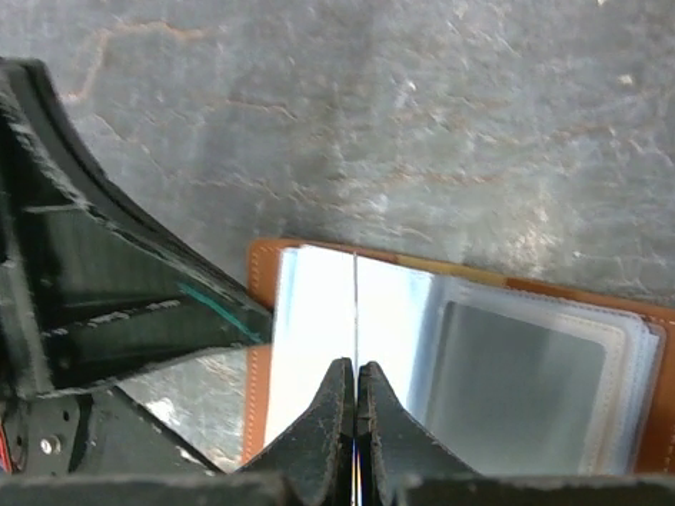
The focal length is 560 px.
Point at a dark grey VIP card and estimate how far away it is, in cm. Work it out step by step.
Pixel: (514, 390)
Endpoints: (432, 379), (590, 415)
Size in the image = √((590 - 432)² + (415 - 379)²) = 162 px
Physical size ≈ 5.1 cm
Depth = focal length · physical size / size in the image = 560 · 5.1 / 162 = 17.6 cm
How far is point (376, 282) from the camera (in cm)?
19.0
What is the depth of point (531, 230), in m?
0.177
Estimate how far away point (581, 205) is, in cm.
16.9
